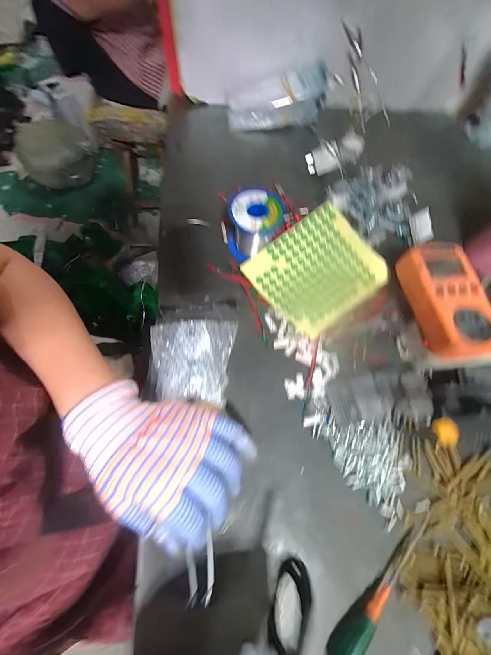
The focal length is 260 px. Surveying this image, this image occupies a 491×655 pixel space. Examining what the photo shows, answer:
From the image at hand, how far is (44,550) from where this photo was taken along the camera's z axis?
0.250 meters

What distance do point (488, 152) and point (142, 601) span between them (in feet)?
2.631

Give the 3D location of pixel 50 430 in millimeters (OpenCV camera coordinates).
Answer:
(-211, 112, 280)

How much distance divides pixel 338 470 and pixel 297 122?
21.55 inches

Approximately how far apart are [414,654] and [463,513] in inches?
4.85

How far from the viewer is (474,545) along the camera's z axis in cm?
24.8

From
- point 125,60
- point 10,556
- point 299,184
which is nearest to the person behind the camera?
point 10,556

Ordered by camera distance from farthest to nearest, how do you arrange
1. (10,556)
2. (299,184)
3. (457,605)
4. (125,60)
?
(125,60)
(299,184)
(457,605)
(10,556)

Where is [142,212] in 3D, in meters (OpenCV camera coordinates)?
(-0.534, -0.595, 1.343)

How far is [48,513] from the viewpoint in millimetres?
263

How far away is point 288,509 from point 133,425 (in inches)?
6.62

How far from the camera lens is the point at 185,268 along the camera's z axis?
1.116 feet

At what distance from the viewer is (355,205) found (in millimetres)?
386

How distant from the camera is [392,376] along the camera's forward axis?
0.942 ft

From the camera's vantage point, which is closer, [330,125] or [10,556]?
[10,556]

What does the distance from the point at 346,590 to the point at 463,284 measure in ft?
1.057

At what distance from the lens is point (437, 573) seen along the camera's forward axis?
0.775 feet

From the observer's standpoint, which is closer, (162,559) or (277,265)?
(162,559)

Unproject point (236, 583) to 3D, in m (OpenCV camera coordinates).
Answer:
(-0.008, 0.222, 0.225)

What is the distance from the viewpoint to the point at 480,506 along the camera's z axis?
25.8 cm

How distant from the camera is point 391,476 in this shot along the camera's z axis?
10.37 inches

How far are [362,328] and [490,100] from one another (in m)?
0.510
